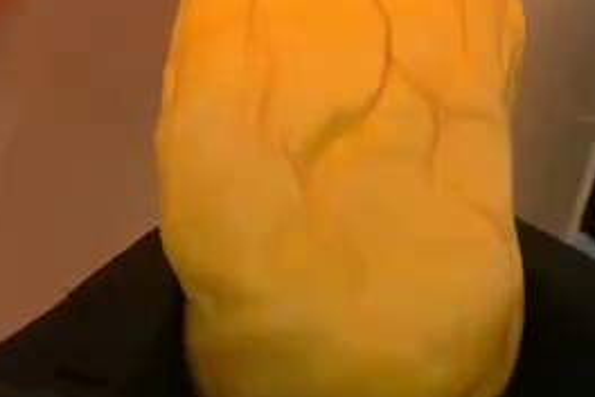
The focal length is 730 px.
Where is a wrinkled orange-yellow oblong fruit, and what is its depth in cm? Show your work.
Position in the image: (332, 134)
Opposite edges: (158, 134), (508, 134)
Size in the image = 508 - 158 = 350 px
True size ~ 3.8 cm
Distance = focal length * true size / size in the image = 730 * 3.8 / 350 = 7.9 cm
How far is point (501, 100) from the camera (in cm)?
8.1
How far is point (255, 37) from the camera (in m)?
0.078
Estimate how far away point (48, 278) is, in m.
0.165
